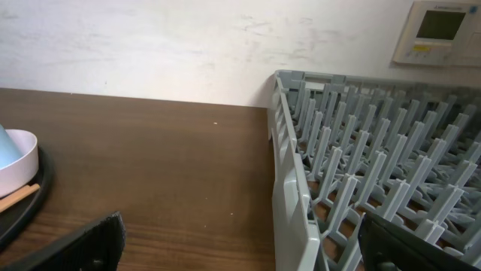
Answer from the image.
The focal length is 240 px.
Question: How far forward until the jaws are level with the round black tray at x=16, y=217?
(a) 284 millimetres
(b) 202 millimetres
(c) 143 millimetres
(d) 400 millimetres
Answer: c

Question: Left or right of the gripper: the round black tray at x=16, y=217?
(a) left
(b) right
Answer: a

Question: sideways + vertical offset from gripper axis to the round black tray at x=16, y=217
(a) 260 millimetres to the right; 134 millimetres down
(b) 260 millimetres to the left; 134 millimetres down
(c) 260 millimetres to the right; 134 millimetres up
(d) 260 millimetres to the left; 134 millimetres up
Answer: b

